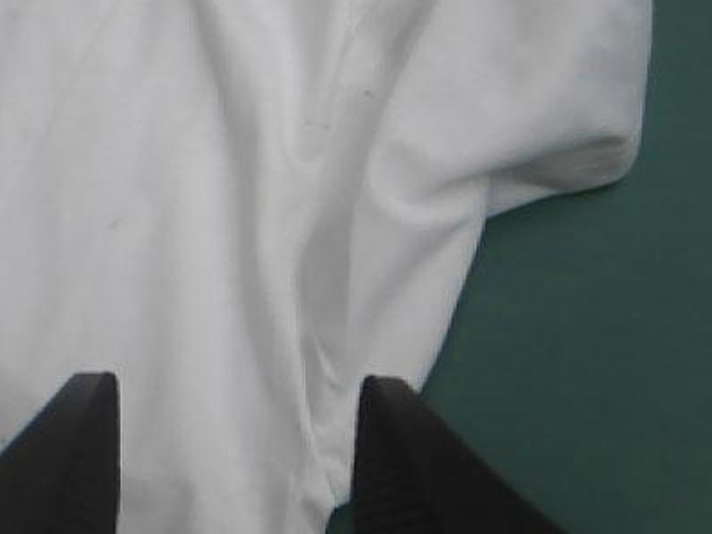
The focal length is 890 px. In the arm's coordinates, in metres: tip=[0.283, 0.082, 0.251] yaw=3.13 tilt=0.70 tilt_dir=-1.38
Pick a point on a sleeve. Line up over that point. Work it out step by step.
Sleeve: at (552, 51)
Where the gripper would land: (315, 472)
Gap right in the image: about 0.077 m
Gap up in the image: about 0.124 m
Image right, in the arm's axes = (cos(yaw), sin(yaw)) = (cos(3.13), sin(3.13)) = (-1.000, 0.012)
Image up, in the arm's axes = (-sin(yaw), cos(yaw)) = (-0.012, -1.000)
Move = gap right * image right + gap up * image up = 0.077 * (-1.000, 0.012) + 0.124 * (-0.012, -1.000) = (-0.078, -0.123) m
Target = tip + move = (0.283, 0.082) + (-0.078, -0.123) = (0.205, -0.041) m
Length of the move = sqrt((-0.078)^2 + (-0.123)^2) = 0.146 m
Lined up before moving (within 0.02 m)? 0.146 >= 0.02, so no
